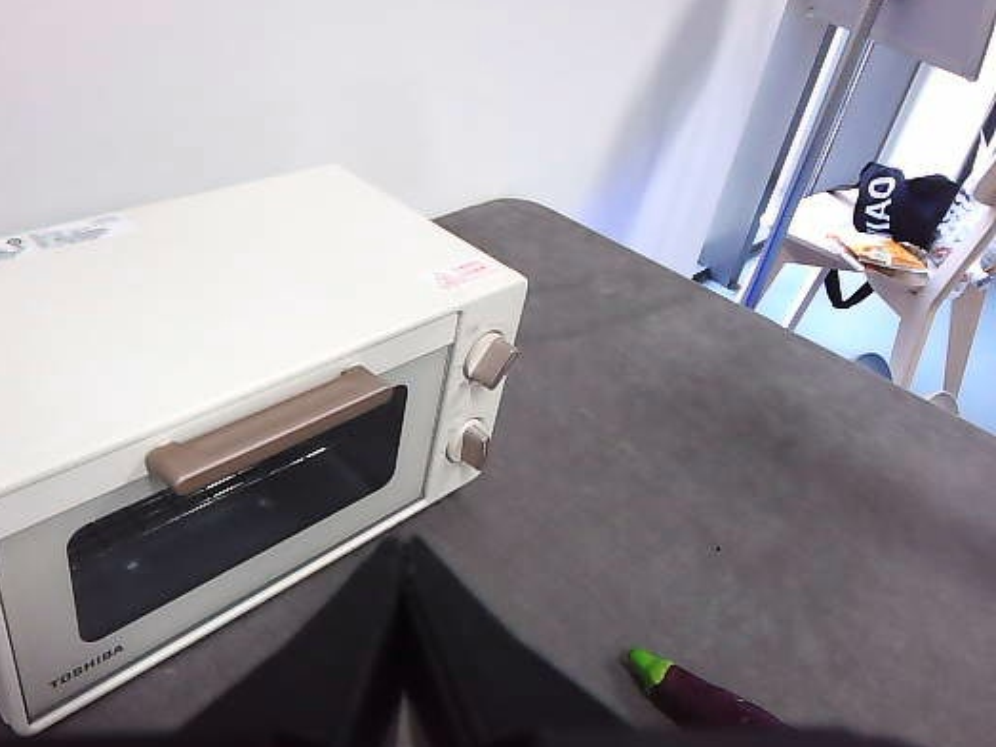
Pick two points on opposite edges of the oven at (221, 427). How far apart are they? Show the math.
Actual size ≈ 26.9 cm
Endpoints: (99, 215), (308, 576)
Apparent size = √((308 − 99)² + (576 − 215)²) = 417 px
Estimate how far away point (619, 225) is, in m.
1.47
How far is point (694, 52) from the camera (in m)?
1.34
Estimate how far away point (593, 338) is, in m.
0.91
